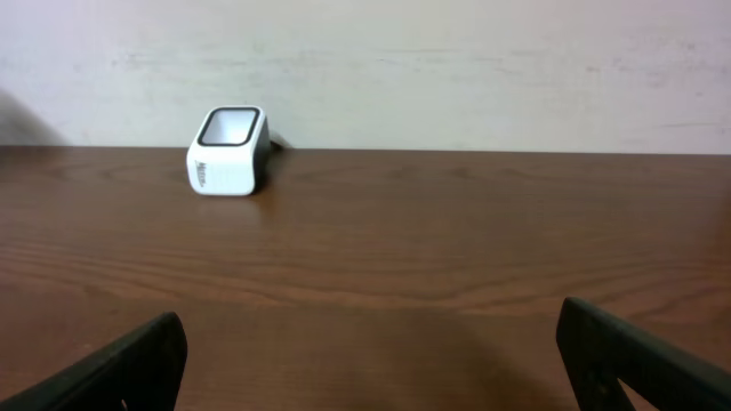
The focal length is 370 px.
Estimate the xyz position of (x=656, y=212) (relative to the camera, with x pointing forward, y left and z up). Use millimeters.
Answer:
(438, -351, -11)

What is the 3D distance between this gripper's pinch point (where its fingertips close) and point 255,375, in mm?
209

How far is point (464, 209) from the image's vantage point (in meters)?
0.450

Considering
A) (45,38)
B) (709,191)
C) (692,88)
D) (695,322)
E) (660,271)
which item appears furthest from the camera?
(45,38)

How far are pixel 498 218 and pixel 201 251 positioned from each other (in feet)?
1.090

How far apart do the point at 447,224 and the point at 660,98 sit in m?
0.383

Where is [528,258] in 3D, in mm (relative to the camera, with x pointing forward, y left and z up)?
(371, -167, -55)

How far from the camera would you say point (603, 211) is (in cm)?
44.2

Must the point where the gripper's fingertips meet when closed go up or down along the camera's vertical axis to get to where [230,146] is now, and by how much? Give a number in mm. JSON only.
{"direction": "up", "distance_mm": 107}

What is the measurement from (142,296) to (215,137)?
0.228 m

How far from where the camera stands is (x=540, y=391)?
25.3 cm

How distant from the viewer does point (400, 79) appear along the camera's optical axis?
1.773 feet

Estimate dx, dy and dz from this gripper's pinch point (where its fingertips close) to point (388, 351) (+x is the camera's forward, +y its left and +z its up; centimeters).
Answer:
(18.8, -2.1, -7.8)

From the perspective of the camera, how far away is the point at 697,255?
0.370m

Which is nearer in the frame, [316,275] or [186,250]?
[316,275]

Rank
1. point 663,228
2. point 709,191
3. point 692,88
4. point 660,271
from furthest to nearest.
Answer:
1. point 692,88
2. point 709,191
3. point 663,228
4. point 660,271

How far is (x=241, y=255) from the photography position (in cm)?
38.4

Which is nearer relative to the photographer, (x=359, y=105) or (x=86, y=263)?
(x=86, y=263)

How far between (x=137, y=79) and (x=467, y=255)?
56.0 cm

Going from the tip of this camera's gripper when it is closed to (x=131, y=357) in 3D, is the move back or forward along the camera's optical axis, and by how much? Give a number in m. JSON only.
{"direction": "back", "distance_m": 0.022}

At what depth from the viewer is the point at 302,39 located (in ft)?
1.722

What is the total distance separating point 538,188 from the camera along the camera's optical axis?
1.605 ft

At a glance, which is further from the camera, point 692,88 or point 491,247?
point 692,88

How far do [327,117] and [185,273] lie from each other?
322mm

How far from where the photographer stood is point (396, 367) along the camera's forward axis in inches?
10.67

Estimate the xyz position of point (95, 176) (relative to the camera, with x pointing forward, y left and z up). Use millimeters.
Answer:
(546, 397, 41)

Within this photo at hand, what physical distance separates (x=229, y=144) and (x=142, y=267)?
0.179 m
